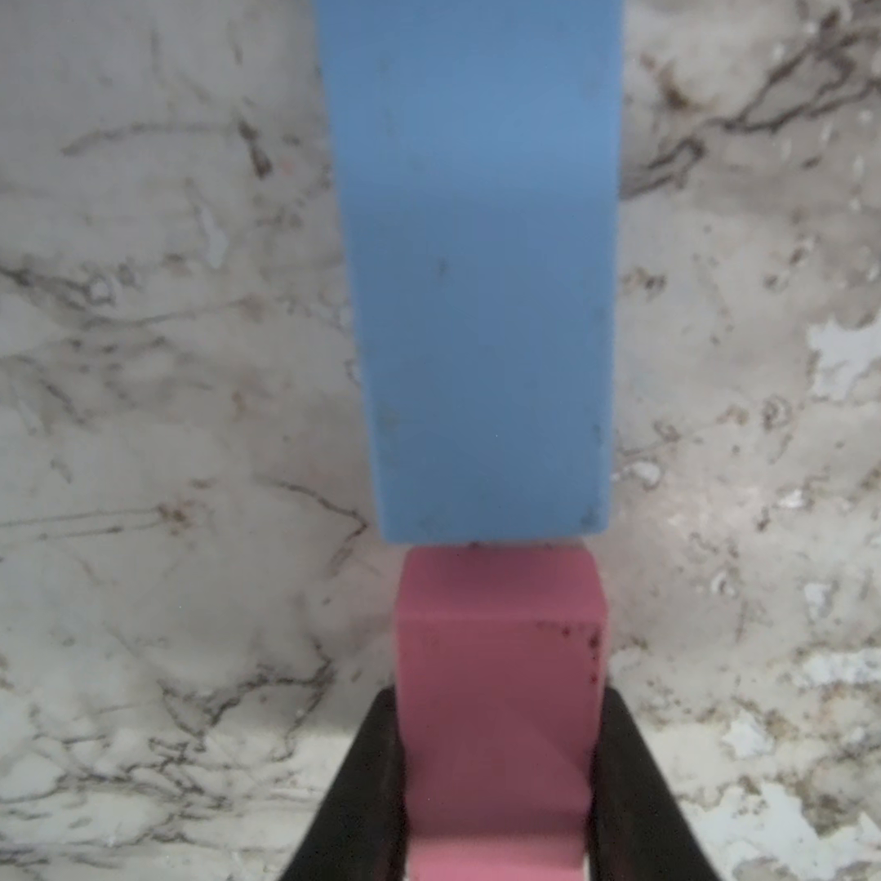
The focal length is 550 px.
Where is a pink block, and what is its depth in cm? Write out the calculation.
Location: (487, 756)
Edges: (398, 714), (599, 714)
Span in the image = 599 - 398 = 201 px
Physical span: about 2.5 cm
Depth = focal length * physical span / span in the image = 550 * 2.5 / 201 = 6.8 cm
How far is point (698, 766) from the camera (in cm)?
10.5
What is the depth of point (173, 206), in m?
0.070
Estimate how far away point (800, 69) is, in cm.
6.6
